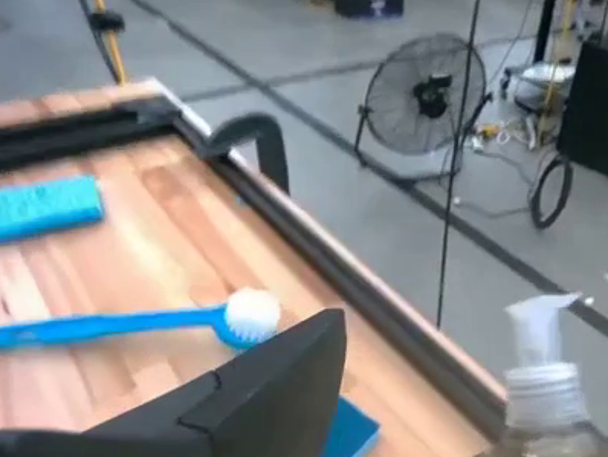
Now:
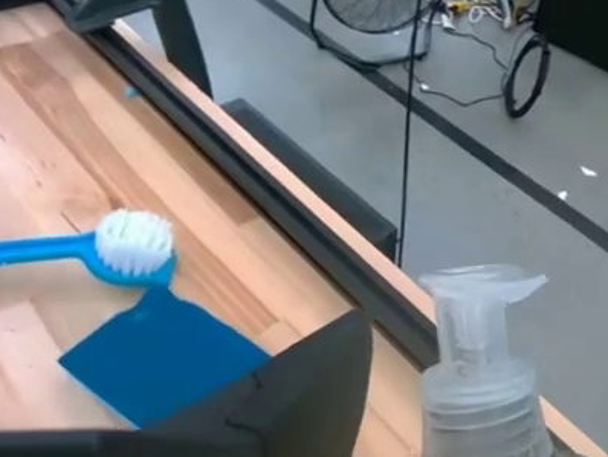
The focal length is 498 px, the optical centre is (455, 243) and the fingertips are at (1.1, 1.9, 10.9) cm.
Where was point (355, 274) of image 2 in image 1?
[421, 347]
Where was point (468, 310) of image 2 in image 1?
[534, 324]
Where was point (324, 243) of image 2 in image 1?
[395, 320]
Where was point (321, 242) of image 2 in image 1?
[392, 319]
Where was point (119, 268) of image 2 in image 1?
[240, 334]
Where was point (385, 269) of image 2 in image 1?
[448, 345]
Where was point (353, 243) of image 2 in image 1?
[418, 321]
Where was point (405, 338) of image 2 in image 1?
[465, 401]
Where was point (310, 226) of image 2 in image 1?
[383, 307]
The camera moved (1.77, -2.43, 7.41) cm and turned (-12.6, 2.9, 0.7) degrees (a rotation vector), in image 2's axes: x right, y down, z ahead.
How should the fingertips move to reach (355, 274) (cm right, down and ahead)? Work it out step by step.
In image 1: (421, 347)
Lens distortion: small
Without the rotation = (421, 347) rotated by (12.6, -2.9, -0.7) degrees = (397, 237)
Parallax in x = 397 − 355 = 42 px
Pixels from centre = 397 − 455 = -58 px
Depth = (focal length × move right − pixels from centre × move ahead) ÷ parallax = (498 × 1.77 − (-58) × 7.41) ÷ 42 = (881.46 − (-429.78)) ÷ 42 = 1311.24 ÷ 42 = 31.2 cm
Right of the camera = (x − centre x) × depth ÷ focal length = (355 − 455) × 31.2 ÷ 498 = -6.3 cm
Down from the camera = (y − centre y) × depth ÷ focal length = (274 − 243) × 31.2 ÷ 498 = 1.9 cm
From the fingertips = (right, down, depth) − fingertips = (-6.3, 1.9, 31.2) − (1.1, 1.9, 10.9) = (-7.4, 0.0, 20.3) cm
Between the fingers? no
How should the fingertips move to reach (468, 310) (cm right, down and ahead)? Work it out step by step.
In image 1: (534, 324)
Lens distortion: small
Without the rotation = (534, 324) rotated by (12.6, -2.9, -0.7) degrees = (508, 213)
Parallax in y = 213 − 310 = -97 px
Pixels from centre = 213 − 243 = -30 px
Depth = (focal length × move down − pixels from centre × move ahead) ÷ parallax = (498 × (-2.43) − (-30) × 7.41) ÷ (-97) = (-1210.14 − (-222.3)) ÷ (-97) = -987.84 ÷ (-97) = 10.2 cm
Right of the camera = (x − centre x) × depth ÷ focal length = (468 − 455) × 10.2 ÷ 498 = 0.3 cm
Down from the camera = (y − centre y) × depth ÷ focal length = (310 − 243) × 10.2 ÷ 498 = 1.4 cm
From the fingertips = (right, down, depth) − fingertips = (0.3, 1.4, 10.2) − (1.1, 1.9, 10.9) = (-0.8, -0.5, -0.7) cm
Between the fingers? yes
